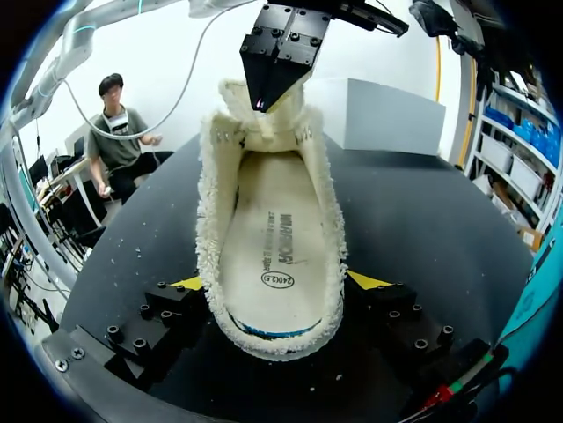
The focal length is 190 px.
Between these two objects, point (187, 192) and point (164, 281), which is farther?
point (187, 192)

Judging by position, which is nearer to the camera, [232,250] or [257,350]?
[257,350]

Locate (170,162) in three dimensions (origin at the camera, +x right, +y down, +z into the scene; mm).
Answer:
(-234, -97, 332)

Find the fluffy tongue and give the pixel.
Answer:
[239, 101]

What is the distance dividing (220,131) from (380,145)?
0.340 m

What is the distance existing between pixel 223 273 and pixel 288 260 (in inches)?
1.50

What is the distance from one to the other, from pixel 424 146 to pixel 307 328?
472mm

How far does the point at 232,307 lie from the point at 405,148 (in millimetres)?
439

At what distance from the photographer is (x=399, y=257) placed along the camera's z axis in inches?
5.20

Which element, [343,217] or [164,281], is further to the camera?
[343,217]

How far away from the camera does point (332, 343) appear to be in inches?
3.40

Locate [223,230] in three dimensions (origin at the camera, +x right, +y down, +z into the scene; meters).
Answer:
(-0.036, 0.014, 0.111)

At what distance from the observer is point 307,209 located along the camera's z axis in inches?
5.80

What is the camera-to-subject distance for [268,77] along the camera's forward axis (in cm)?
8.8

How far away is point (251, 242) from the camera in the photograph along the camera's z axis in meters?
0.116

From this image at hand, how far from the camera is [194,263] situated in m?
0.136

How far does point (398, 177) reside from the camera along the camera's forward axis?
24.6 centimetres

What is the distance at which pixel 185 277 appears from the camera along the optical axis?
0.125 meters
